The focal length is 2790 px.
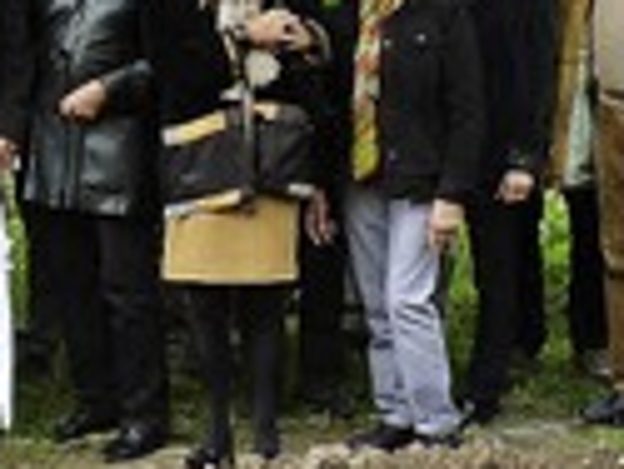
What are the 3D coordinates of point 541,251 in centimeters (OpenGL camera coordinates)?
(82, -6, -995)

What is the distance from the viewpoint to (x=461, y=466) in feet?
21.5

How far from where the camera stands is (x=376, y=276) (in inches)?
319

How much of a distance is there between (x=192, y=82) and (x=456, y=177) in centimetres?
79

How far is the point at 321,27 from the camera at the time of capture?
310 inches

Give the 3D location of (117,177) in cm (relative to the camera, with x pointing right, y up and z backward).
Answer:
(-56, 17, -803)

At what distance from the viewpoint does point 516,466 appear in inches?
259

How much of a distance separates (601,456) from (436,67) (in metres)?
1.44

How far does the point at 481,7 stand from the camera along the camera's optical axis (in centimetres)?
797

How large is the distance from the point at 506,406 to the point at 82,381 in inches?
52.9

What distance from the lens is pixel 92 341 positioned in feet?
27.7

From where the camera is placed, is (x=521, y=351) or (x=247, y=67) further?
(x=521, y=351)

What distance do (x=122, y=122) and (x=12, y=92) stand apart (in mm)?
347

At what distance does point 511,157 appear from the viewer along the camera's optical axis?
8158 mm

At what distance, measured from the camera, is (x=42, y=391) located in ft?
29.6

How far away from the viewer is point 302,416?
873cm

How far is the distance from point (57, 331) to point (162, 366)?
0.95 meters

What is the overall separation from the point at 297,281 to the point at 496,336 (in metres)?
0.63

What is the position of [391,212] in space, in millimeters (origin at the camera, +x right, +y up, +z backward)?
(228, 64, -7967)
